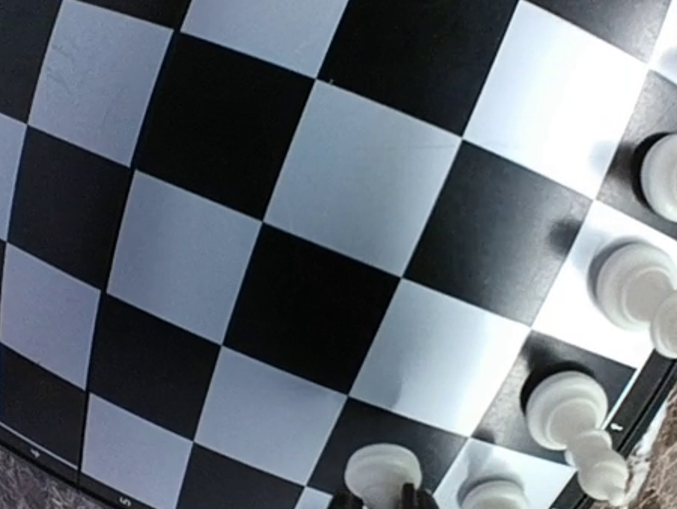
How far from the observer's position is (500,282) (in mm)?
106

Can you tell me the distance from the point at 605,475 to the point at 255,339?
0.080 metres

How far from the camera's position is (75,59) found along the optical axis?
10.2cm

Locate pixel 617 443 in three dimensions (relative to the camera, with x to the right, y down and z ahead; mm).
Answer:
(72, 50, 115)

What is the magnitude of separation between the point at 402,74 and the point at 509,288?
5.0 cm

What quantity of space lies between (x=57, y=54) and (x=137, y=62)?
0.89 inches

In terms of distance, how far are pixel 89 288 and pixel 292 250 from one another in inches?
2.10

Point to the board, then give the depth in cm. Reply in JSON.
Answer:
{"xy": [294, 176], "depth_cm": 10.5}

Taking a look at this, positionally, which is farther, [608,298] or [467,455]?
[467,455]

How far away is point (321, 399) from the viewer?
118 mm

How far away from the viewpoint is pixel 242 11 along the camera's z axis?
0.096m

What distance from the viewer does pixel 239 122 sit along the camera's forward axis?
0.103 metres

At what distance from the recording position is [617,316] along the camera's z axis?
0.098m

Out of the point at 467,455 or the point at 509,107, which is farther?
the point at 467,455

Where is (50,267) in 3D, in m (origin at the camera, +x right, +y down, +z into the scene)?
(-0.073, 0.004, 0.117)

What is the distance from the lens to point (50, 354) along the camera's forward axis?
12.5cm

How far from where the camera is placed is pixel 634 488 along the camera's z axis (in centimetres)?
13.7
